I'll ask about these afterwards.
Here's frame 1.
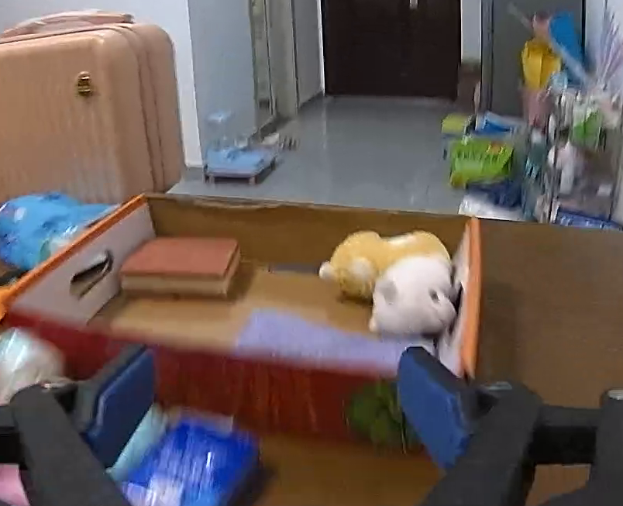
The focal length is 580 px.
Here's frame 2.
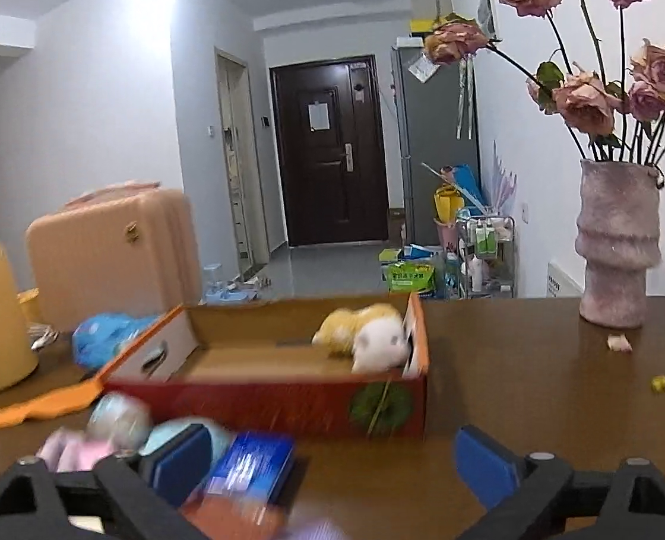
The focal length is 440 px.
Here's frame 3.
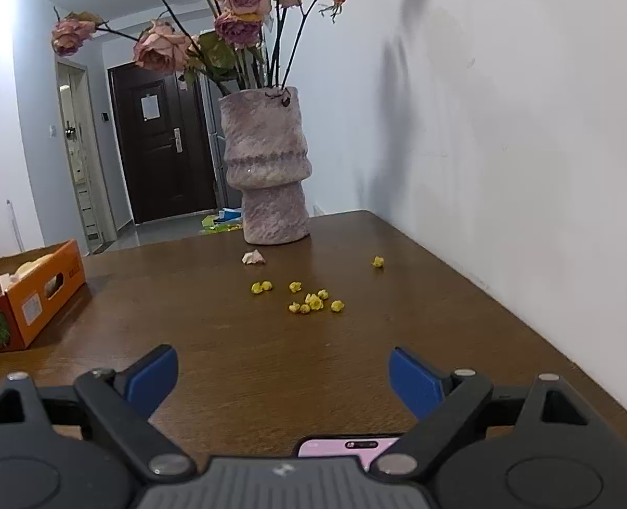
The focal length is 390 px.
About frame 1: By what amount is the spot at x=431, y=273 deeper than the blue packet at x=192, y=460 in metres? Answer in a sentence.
The gap is 0.127m.
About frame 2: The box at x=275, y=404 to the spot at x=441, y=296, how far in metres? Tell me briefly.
2.505m
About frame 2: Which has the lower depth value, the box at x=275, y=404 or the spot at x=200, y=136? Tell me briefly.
The box at x=275, y=404, by the look of it.
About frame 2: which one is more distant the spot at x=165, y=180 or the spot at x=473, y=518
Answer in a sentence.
The spot at x=165, y=180 is farther.
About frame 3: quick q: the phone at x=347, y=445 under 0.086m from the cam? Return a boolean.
False
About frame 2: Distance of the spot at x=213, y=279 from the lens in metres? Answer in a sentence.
I'd say 3.221m.
